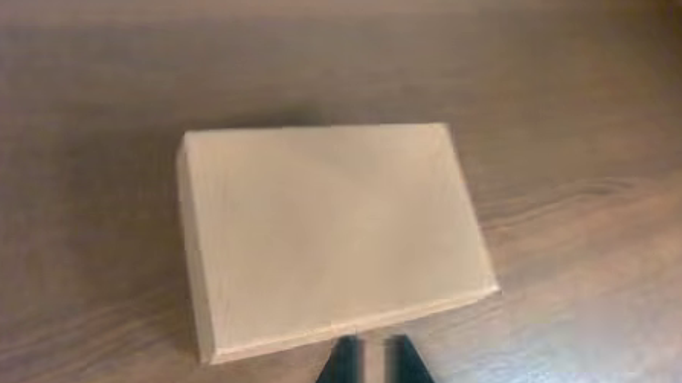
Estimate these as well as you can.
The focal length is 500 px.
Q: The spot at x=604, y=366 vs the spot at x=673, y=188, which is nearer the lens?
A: the spot at x=604, y=366
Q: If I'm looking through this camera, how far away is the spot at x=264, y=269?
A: 298 millimeters
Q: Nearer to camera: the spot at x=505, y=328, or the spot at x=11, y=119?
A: the spot at x=11, y=119
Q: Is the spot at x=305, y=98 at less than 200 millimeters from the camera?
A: no
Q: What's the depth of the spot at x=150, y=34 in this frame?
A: 452 millimeters
